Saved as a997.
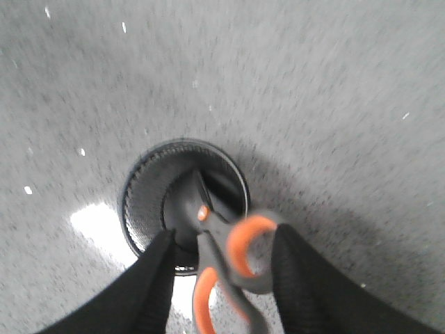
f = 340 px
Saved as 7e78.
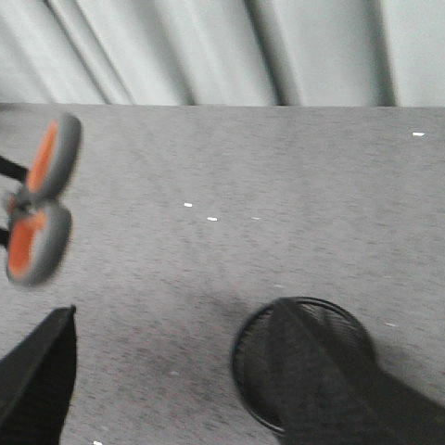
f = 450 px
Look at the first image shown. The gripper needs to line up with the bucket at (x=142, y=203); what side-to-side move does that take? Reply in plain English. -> Approximately 6.0 cm left.
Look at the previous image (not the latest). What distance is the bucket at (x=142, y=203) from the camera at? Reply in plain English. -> 24.9 cm.
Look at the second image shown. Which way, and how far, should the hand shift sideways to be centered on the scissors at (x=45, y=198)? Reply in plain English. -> Close to 6.0 cm left.
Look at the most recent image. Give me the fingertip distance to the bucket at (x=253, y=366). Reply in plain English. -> roughly 21.2 cm
